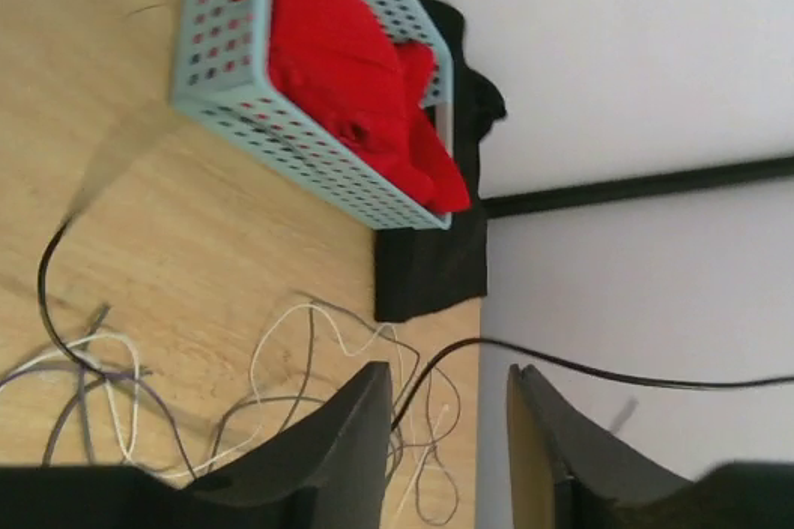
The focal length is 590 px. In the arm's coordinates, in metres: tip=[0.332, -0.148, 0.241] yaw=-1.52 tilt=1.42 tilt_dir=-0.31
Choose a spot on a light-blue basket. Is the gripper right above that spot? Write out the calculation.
Light-blue basket: at (223, 89)
Going straight down, the gripper lands: left of the picture
Offset right in the picture ~ 0.090 m
Offset up in the picture ~ 0.206 m
Picture right, in the arm's axes = (cos(yaw), sin(yaw)) = (cos(-1.52), sin(-1.52)) = (0.051, -0.999)
Picture up, in the arm's axes = (-sin(yaw), cos(yaw)) = (0.999, 0.051)
Move = offset right * picture right + offset up * picture up = 0.090 * (0.051, -0.999) + 0.206 * (0.999, 0.051) = (0.210, -0.079) m
New position = tip + move = (0.332, -0.148) + (0.210, -0.079) = (0.542, -0.227) m
Distance to move = sqrt(0.210**2 + (-0.079)**2) = 0.224 m
Lined up (within 0.02 m)? 0.224 >= 0.02, so no
